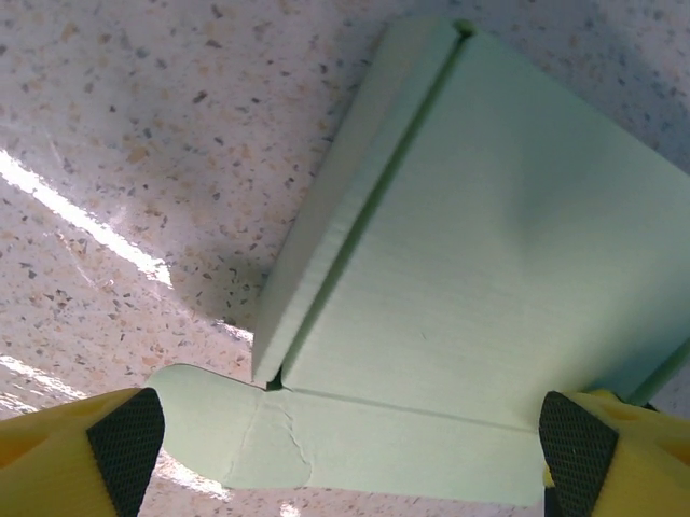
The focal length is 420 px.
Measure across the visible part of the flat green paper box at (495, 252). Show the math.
Actual size ≈ 14.2 cm
Opposite edges: (334, 488), (593, 110)
Size in the image = √((593 - 334)² + (488 - 110)²) = 458 px
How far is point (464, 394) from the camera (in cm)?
14.0
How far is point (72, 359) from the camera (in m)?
0.144
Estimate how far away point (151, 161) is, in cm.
12.1
